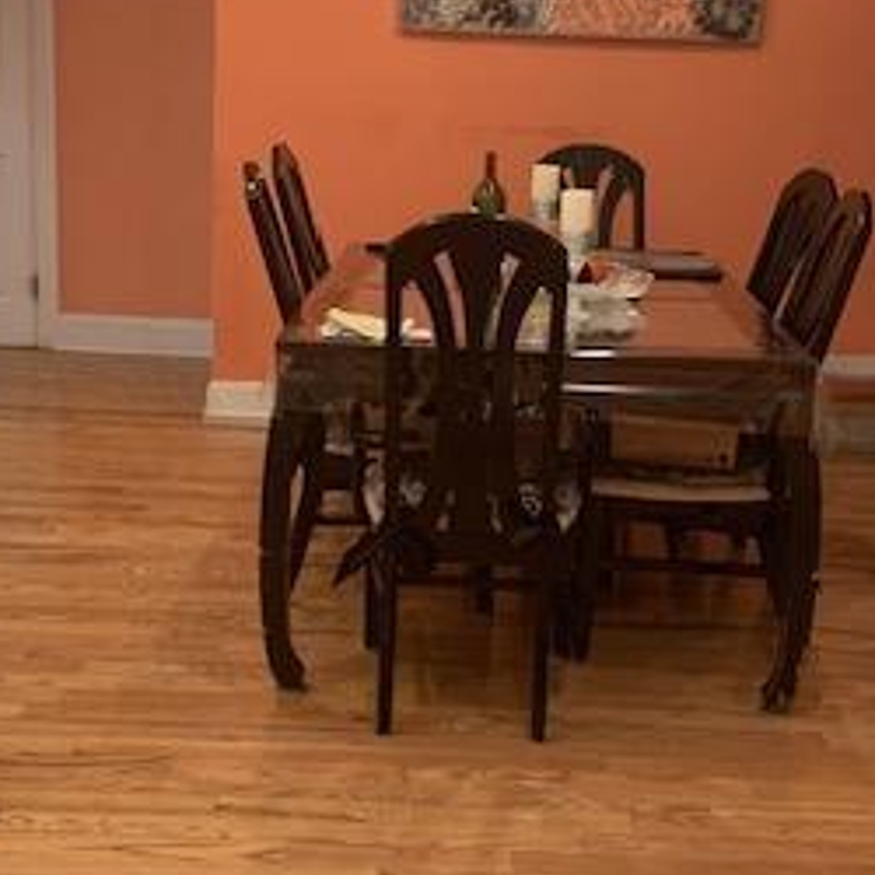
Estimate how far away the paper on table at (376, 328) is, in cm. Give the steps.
Edge pixels: (323, 323), (432, 333)
True span ≈ 22.3 cm
Apparent span = √((432 - 323)² + (333 - 323)²) = 109 px
Focal length ≈ 1650 px
Distance = focal length · true span / apparent span = 1650 · 22.3 / 109 = 337.6 cm
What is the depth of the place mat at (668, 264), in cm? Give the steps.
Edge pixels: (598, 261), (723, 269)
True span ≈ 34.6 cm
Apparent span = √((723 - 598)² + (269 - 261)²) = 125 px
Distance = focal length · true span / apparent span = 1650 · 34.6 / 125 = 456.7 cm
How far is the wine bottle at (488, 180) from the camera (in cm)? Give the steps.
Edge pixels: (488, 150), (488, 217)
True span ≈ 16.0 cm
Apparent span = 217 - 150 = 67 px
Distance = focal length · true span / apparent span = 1650 · 16.0 / 67 = 394.0 cm
